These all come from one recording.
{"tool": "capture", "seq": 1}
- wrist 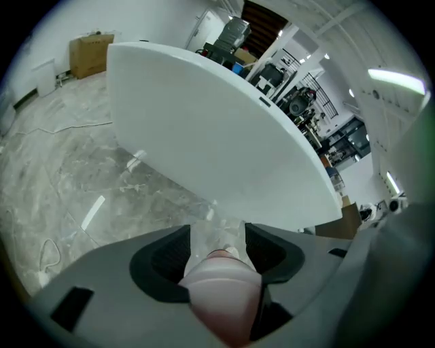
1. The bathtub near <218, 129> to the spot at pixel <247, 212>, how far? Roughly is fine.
about 51 cm
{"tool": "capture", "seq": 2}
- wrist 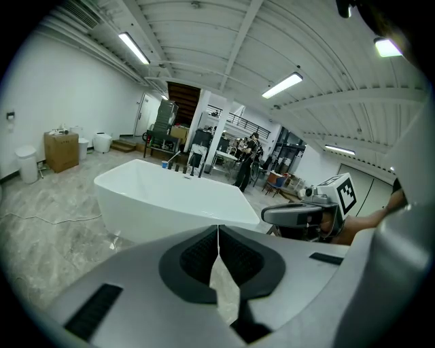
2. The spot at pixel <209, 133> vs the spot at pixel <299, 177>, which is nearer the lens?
the spot at pixel <209, 133>
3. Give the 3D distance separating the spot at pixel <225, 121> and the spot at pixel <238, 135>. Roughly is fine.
about 529 cm
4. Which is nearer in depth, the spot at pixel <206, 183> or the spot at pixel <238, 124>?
the spot at pixel <206, 183>
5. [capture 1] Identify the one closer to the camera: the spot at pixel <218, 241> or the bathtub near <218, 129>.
the bathtub near <218, 129>
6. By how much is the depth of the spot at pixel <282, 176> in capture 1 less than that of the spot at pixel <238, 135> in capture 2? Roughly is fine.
761 cm
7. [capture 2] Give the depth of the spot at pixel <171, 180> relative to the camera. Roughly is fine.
about 106 cm
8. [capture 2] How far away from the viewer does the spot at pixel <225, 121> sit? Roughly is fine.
about 307 cm
